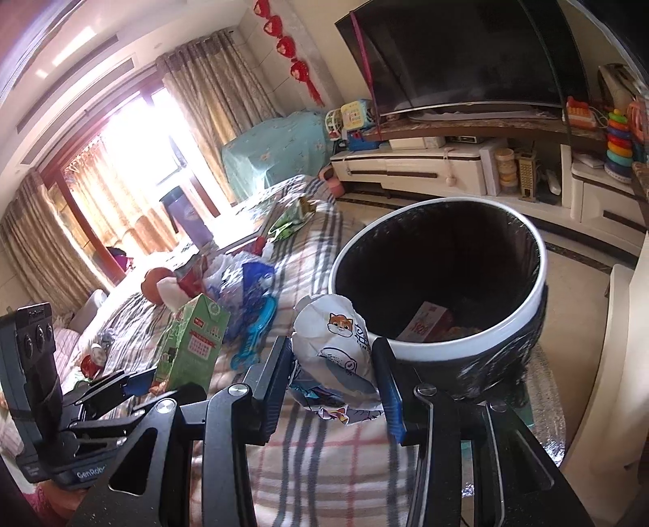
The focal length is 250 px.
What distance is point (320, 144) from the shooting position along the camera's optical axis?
5.534 ft

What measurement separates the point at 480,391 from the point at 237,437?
15.7 centimetres

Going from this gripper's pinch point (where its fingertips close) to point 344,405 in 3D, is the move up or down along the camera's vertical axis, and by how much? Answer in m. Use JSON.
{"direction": "down", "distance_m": 0.022}

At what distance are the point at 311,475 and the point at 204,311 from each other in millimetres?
142

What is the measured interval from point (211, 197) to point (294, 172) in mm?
1253

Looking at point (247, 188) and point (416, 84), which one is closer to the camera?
point (416, 84)

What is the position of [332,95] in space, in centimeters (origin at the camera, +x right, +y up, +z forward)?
(2.6, 144.4, 157.8)

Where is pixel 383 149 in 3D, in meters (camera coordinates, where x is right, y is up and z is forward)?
(0.316, 0.757, 1.301)

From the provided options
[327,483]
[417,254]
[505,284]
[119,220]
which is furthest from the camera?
[119,220]

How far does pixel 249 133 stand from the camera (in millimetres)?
2042

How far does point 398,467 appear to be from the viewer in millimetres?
124

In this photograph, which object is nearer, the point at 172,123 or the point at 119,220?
the point at 172,123

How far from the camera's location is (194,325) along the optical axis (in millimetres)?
162

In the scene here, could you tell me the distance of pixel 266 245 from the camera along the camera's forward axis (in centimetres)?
39.6

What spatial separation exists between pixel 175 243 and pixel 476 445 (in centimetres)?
416.0

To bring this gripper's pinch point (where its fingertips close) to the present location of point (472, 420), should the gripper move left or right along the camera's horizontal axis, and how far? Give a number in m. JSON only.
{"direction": "right", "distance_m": 0.046}

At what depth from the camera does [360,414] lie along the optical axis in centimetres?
11.1

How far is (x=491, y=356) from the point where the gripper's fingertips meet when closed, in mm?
103

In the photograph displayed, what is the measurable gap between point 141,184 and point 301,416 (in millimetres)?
4079

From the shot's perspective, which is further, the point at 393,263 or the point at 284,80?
the point at 284,80

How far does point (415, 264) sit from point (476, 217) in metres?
0.099

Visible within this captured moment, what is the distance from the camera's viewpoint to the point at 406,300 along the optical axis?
32.3 centimetres

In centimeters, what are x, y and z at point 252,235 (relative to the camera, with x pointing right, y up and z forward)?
(-14.3, 8.0, 44.1)

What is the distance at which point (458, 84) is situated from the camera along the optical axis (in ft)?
2.542

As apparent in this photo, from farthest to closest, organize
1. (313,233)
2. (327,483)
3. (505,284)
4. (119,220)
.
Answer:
1. (119,220)
2. (313,233)
3. (505,284)
4. (327,483)

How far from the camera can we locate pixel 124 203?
268.0 cm

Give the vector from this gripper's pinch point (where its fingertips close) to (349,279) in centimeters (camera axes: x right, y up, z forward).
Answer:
(2.0, 3.6, 12.8)
